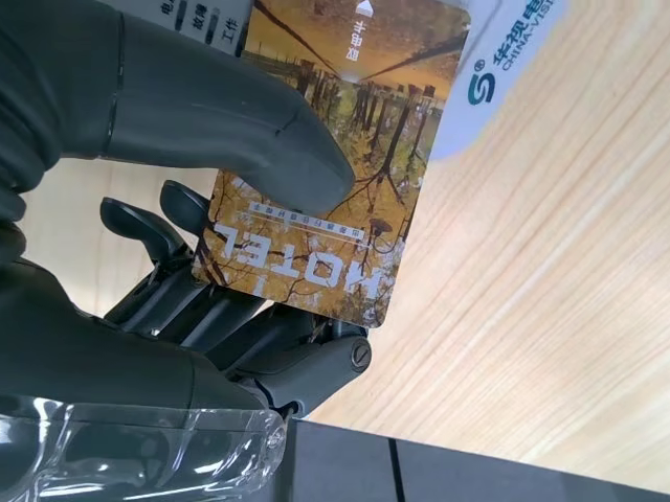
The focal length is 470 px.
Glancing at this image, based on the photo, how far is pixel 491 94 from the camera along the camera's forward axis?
0.676 ft

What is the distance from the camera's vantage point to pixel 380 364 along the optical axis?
1.086ft

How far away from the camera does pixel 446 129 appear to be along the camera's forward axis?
21.4cm

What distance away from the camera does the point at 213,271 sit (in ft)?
0.452

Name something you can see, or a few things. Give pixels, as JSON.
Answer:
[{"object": "pale wood-grain table", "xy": [623, 263]}]
